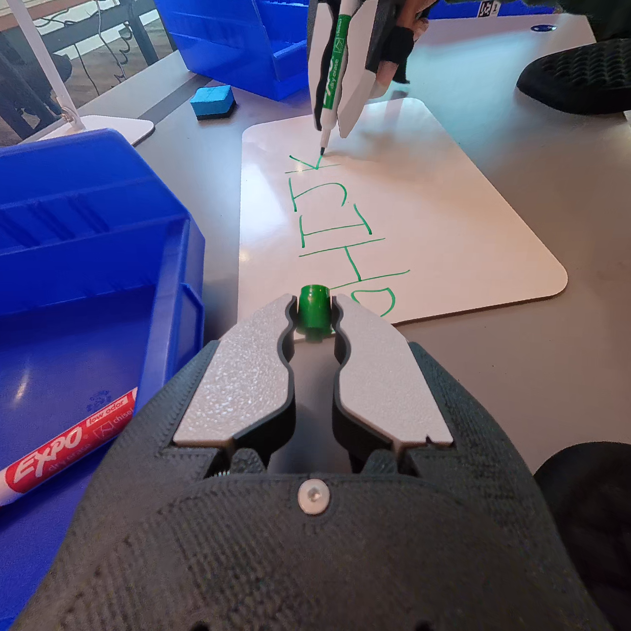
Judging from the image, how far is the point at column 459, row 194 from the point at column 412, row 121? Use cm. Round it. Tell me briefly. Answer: Roughly 14 cm in a straight line.
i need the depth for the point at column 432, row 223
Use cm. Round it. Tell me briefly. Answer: Somewhere near 22 cm.
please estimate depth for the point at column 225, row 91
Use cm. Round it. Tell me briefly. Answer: 37 cm.
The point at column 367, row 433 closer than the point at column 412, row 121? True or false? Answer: True
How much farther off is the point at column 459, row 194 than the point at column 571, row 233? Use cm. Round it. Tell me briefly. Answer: Just about 4 cm.
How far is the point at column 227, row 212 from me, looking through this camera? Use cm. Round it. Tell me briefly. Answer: Approximately 26 cm.
